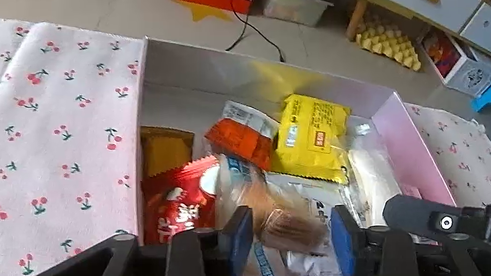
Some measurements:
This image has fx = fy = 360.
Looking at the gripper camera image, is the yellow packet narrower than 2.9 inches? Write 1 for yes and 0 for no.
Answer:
1
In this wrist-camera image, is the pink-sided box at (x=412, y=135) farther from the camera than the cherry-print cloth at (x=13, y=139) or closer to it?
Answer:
farther
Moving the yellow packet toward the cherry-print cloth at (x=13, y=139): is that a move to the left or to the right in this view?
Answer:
left
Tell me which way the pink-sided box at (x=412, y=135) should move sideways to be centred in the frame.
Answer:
left
